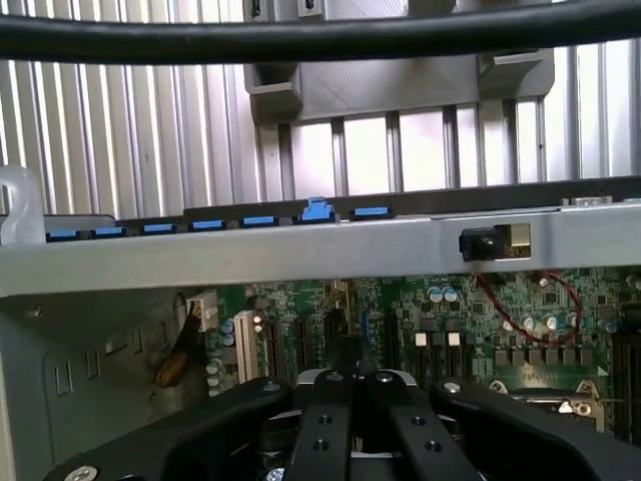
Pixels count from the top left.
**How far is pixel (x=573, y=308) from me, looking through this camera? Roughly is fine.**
Approx. 252 mm.

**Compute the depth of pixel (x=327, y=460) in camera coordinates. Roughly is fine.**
Approx. 72 mm.

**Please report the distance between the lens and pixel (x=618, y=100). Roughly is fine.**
Approx. 259 mm.

